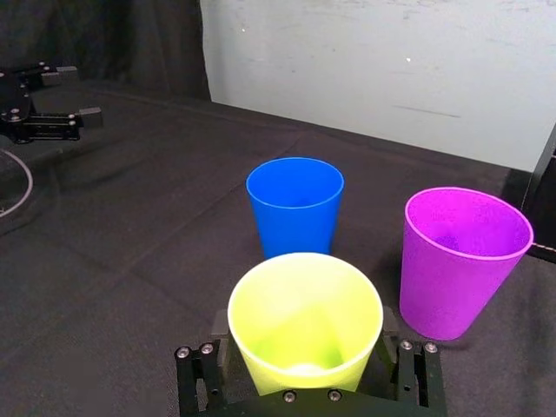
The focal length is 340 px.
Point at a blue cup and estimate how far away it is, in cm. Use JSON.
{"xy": [294, 191], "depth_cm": 26.3}
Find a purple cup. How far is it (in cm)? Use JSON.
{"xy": [466, 238], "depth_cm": 22.1}
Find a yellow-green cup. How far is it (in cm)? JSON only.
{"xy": [306, 310], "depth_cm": 17.9}
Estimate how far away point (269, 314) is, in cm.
17.4
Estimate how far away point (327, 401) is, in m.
0.12
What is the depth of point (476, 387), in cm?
19.3
